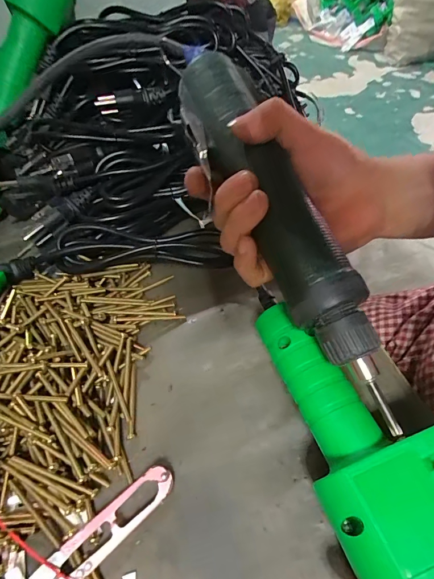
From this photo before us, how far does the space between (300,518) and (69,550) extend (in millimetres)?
130

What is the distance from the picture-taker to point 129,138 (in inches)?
13.56

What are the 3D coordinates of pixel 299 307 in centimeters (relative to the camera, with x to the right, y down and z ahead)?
(4.3, 1.0, 17.3)

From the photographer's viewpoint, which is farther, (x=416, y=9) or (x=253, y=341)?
(x=416, y=9)

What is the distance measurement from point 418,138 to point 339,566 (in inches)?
76.66

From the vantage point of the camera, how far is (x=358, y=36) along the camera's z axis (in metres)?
2.33

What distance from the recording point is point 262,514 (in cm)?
18.2

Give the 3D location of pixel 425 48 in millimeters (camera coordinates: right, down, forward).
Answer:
(1191, -1357, 2010)

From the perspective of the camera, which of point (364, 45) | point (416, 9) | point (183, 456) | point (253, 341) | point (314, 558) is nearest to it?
point (314, 558)

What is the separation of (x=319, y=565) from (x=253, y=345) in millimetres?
138

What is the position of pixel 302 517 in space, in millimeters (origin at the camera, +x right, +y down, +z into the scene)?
(49, 130, 179)

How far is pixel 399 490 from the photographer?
0.457ft

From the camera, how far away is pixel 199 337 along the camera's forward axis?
26.5 cm

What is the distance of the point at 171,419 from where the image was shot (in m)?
0.23

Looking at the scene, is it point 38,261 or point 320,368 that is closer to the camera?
point 320,368

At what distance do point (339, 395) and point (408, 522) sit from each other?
62 mm

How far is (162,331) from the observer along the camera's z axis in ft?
0.91

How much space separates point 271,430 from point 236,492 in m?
0.04

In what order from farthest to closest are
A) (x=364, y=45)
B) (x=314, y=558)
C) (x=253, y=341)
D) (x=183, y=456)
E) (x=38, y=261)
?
(x=364, y=45)
(x=38, y=261)
(x=253, y=341)
(x=183, y=456)
(x=314, y=558)

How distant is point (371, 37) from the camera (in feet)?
7.54

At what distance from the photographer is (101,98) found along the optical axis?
0.35 m

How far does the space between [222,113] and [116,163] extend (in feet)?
0.55

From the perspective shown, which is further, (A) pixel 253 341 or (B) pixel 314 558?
(A) pixel 253 341
